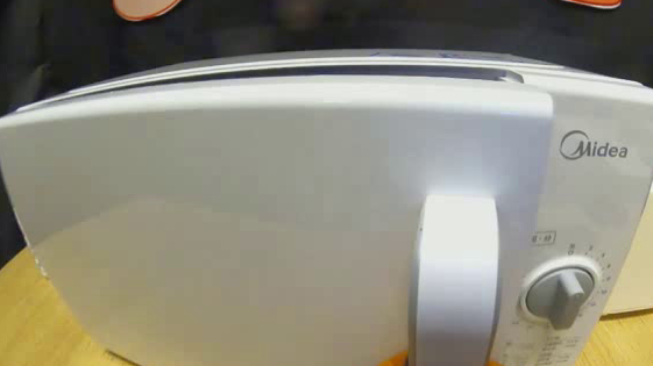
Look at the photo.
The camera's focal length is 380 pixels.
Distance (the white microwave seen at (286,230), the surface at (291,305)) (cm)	4.2
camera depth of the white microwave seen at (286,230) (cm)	13.3
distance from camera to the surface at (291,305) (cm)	15.1
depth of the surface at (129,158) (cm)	14.4
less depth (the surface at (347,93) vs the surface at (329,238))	surface at (347,93)
